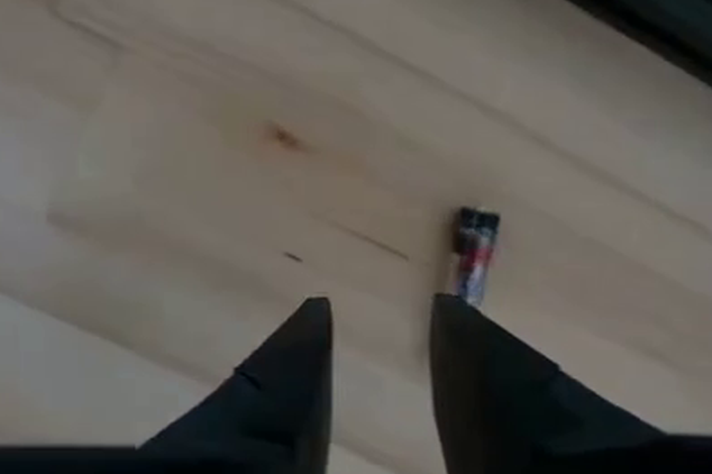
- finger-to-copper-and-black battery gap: 0.056 m.
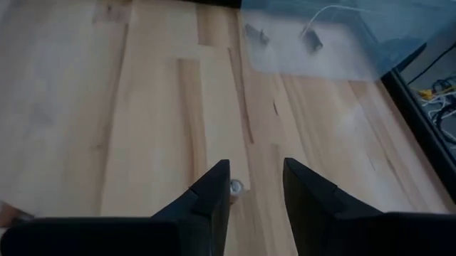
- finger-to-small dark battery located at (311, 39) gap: 0.259 m.
